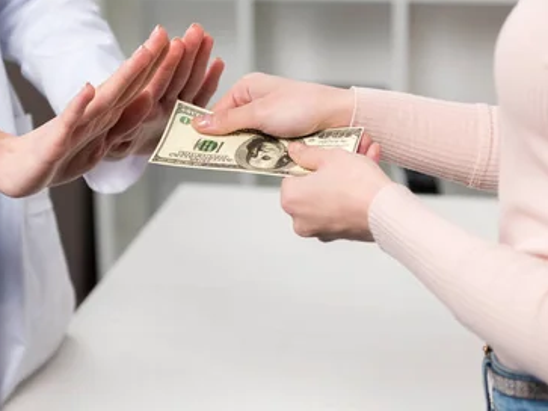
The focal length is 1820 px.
Question: What's the camera depth reading for the sweater cuff at (394, 218)? Answer in metres. Number only.
Answer: 1.41

